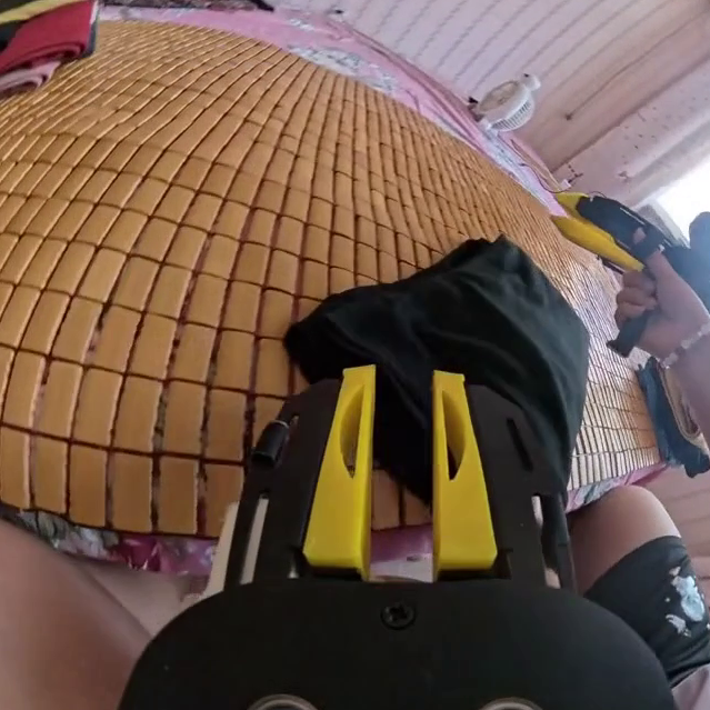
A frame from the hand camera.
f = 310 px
**Identify the one closer to the camera: the spot at pixel (526,195) or the spot at pixel (140,331).
[A] the spot at pixel (140,331)
[B] the spot at pixel (526,195)**
[A]

**Calculate the distance from the spot at pixel (526,195) to the spot at pixel (423,182).
[A] 1.078 m
[B] 0.643 m
[C] 3.035 m
[D] 1.809 m**
[B]

**What's the length of the vector from the spot at pixel (235,280) to the spot at pixel (140,331)?
[A] 0.083 m
[B] 0.214 m
[C] 0.052 m
[D] 0.134 m**
[A]

**What's the range from the camera to the spot at pixel (165,342)?
[A] 0.370 m
[B] 0.701 m
[C] 0.195 m**
[C]

